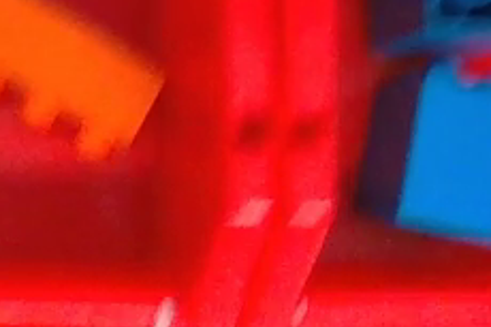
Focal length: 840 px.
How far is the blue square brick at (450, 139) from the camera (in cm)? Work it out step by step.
Actual span ≈ 4.0 cm
Edges: (431, 234), (463, 82)
Apparent span = √((463 - 431)² + (234 - 82)²) = 155 px
Distance from the camera = focal length · actual span / apparent span = 840 · 4.0 / 155 = 21.7 cm
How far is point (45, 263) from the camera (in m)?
0.218
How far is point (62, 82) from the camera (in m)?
0.200
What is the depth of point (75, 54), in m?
0.201
